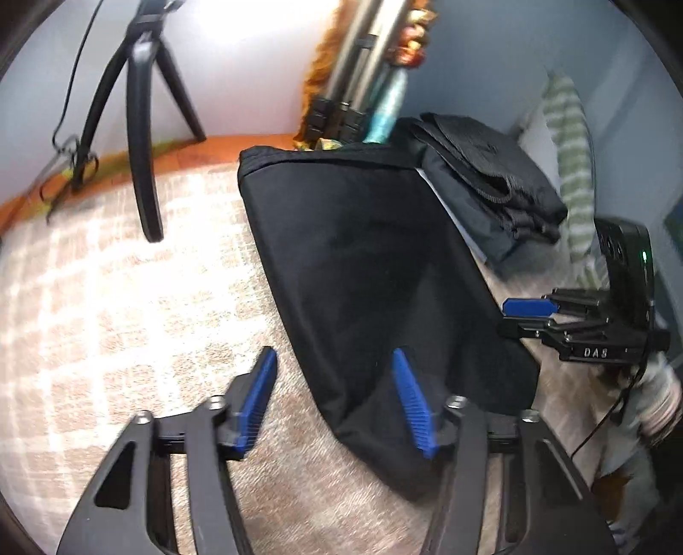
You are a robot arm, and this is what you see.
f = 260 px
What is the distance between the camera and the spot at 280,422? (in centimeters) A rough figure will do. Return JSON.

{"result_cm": 12}

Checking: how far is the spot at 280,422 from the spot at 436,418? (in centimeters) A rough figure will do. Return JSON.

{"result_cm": 9}

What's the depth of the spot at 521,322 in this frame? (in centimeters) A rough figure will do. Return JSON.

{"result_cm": 16}

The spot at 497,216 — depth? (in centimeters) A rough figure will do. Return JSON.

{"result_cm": 25}

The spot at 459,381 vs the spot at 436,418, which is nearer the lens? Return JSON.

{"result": "spot at 436,418"}

